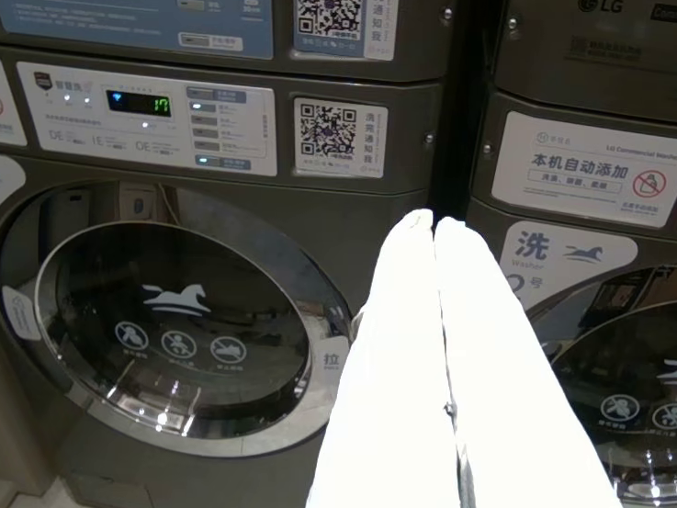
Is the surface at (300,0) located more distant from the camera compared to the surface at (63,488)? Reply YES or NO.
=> NO
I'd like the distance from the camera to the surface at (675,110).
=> 569 millimeters
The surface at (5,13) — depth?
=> 640 millimeters
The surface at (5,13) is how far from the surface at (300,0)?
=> 308 millimeters
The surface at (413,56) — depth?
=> 609 millimeters
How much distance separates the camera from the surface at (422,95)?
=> 639 millimeters
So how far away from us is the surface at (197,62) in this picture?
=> 633 millimeters
